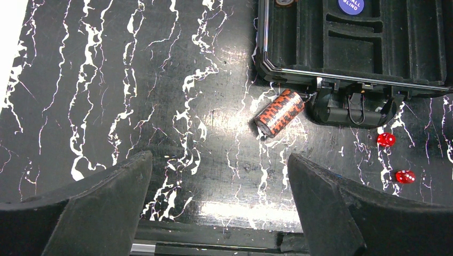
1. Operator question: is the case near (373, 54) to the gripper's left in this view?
No
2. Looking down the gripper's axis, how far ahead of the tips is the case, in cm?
26.4
